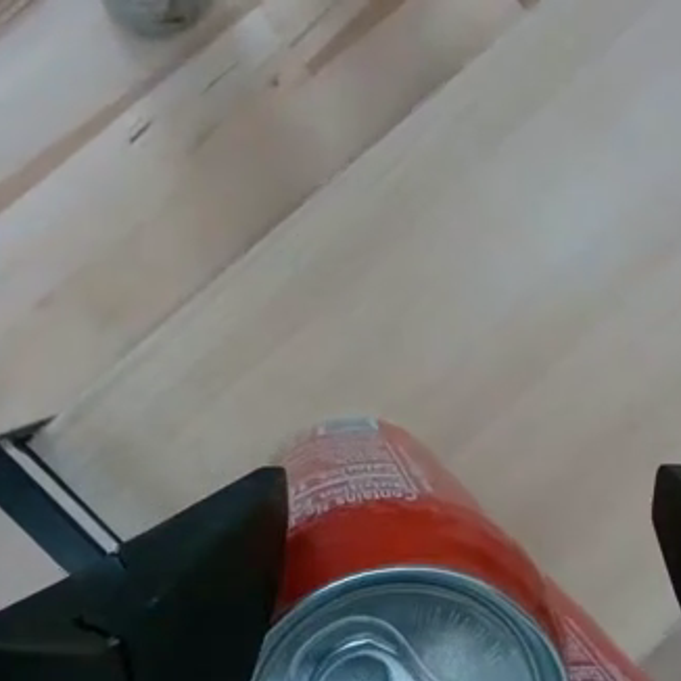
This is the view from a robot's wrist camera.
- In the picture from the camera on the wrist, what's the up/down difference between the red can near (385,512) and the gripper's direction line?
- Down by 6 mm.
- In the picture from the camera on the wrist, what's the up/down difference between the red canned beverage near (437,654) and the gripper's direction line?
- Down by 18 mm.
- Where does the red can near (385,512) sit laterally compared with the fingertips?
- Left by 15 mm.
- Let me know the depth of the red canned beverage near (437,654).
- ~101 mm.
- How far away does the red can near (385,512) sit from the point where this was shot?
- ~118 mm.
